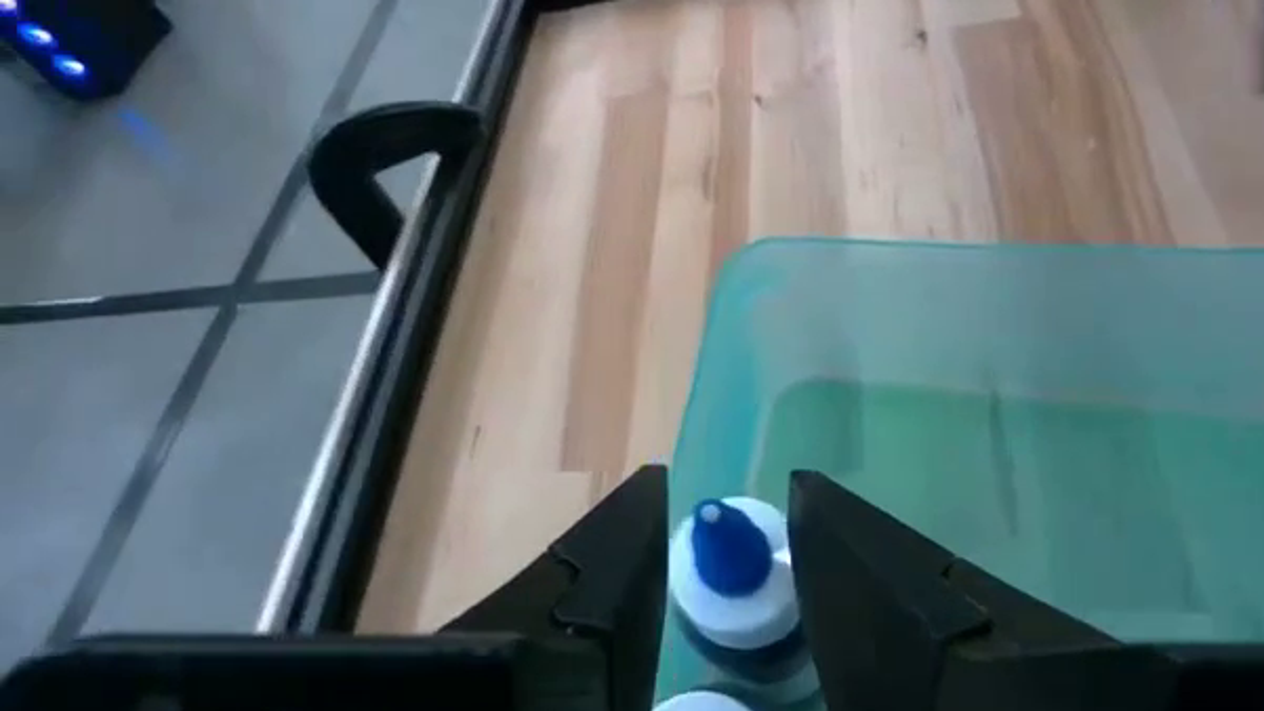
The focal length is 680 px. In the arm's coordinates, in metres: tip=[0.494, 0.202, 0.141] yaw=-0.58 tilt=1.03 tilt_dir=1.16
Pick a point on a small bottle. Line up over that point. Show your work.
Small bottle: at (730, 577)
Spot straight below the gripper: (764, 555)
Error right in the picture ≈ -0.006 m
Error up in the picture ≈ -0.003 m
Picture right, in the arm's axes = (cos(yaw), sin(yaw)) = (cos(-0.58), sin(-0.58)) = (0.836, -0.548)
Picture up, in the arm's axes = (-sin(yaw), cos(yaw)) = (0.548, 0.836)
Move = error right × picture right + error up × picture up = -0.006 × (0.836, -0.548) + (-0.003) × (0.548, 0.836) = (-0.007, 0.001) m
New position = tip + move = (0.494, 0.202) + (-0.007, 0.001) = (0.487, 0.203) m
Length of the move = √((-0.007)² + 0.001²) = 0.007 m
Lined up to begin with (within 0.02 m)? 0.007 < 0.02, so yes
